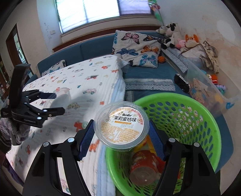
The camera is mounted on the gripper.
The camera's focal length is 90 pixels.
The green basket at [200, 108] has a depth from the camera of 6.9 inches.
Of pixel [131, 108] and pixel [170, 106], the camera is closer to pixel [131, 108].
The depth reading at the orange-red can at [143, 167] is 5.6 inches.
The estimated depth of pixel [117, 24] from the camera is 55.2 inches.
